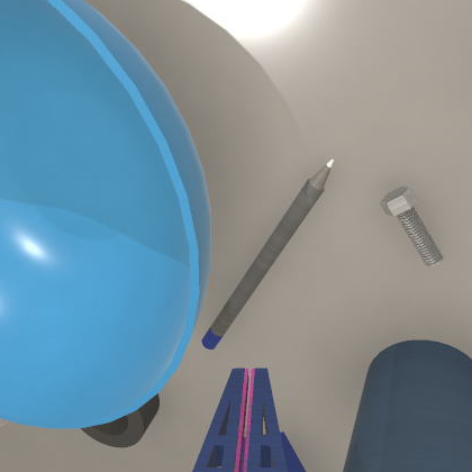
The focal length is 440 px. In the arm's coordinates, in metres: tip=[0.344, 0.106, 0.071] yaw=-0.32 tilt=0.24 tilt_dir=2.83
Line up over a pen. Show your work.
Pen: pixel (268, 255)
Spot straight below the gripper: (303, 248)
Gap right in the picture ≈ -0.015 m
Gap up in the picture ≈ -0.001 m
Picture right, in the arm's axes = (cos(yaw), sin(yaw)) = (cos(-0.32), sin(-0.32)) = (0.949, -0.315)
Picture up, in the arm's axes = (-sin(yaw), cos(yaw)) = (0.315, 0.949)
Move = gap right * picture right + gap up * picture up = -0.015 * (0.949, -0.315) + (-0.001) * (0.315, 0.949) = (-0.015, 0.004) m
Target = tip + move = (0.344, 0.106) + (-0.015, 0.004) = (0.329, 0.110) m
Distance to move = sqrt((-0.015)^2 + 0.004^2) = 0.016 m
Already lined up (within 0.02 m)? 0.016 < 0.02, so yes
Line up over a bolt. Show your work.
Bolt: pixel (413, 223)
Spot straight below the gripper: (303, 248)
Gap right in the picture ≈ 0.047 m
Gap up in the picture ≈ 0.022 m
Picture right, in the arm's axes = (cos(yaw), sin(yaw)) = (cos(-0.32), sin(-0.32)) = (0.949, -0.315)
Picture up, in the arm's axes = (-sin(yaw), cos(yaw)) = (0.315, 0.949)
Move = gap right * picture right + gap up * picture up = 0.047 * (0.949, -0.315) + 0.022 * (0.315, 0.949) = (0.052, 0.006) m
Target = tip + move = (0.344, 0.106) + (0.052, 0.006) = (0.396, 0.112) m
Distance to move = sqrt(0.052^2 + 0.006^2) = 0.052 m
Already lined up (within 0.02 m)? 0.052 >= 0.02, so no
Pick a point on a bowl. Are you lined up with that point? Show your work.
Bowl: pixel (44, 198)
Spot straight below the gripper: (303, 248)
Gap right in the picture ≈ -0.137 m
Gap up in the picture ≈ 0.017 m
Picture right, in the arm's axes = (cos(yaw), sin(yaw)) = (cos(-0.32), sin(-0.32)) = (0.949, -0.315)
Picture up, in the arm's axes = (-sin(yaw), cos(yaw)) = (0.315, 0.949)
Move = gap right * picture right + gap up * picture up = -0.137 * (0.949, -0.315) + 0.017 * (0.315, 0.949) = (-0.125, 0.059) m
Target = tip + move = (0.344, 0.106) + (-0.125, 0.059) = (0.219, 0.165) m
Distance to move = sqrt((-0.125)^2 + 0.059^2) = 0.138 m
Lined up (within 0.02 m)? 0.138 >= 0.02, so no
